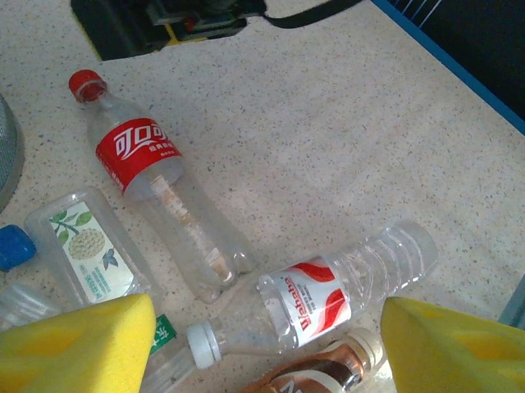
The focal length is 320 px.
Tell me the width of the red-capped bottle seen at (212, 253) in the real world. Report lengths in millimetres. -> 58 millimetres
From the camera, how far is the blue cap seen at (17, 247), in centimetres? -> 23.3 centimetres
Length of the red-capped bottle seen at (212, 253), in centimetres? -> 24.2 centimetres
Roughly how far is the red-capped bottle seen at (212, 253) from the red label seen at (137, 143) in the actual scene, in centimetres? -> 10.8 centimetres
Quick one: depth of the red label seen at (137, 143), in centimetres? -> 26.0 centimetres
